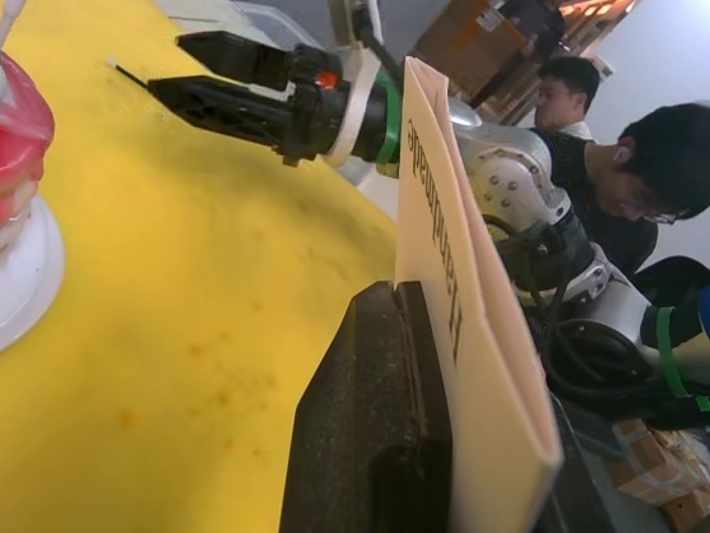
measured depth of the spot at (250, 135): 0.292 m
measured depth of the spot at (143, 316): 0.215 m
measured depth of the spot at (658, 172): 0.939 m
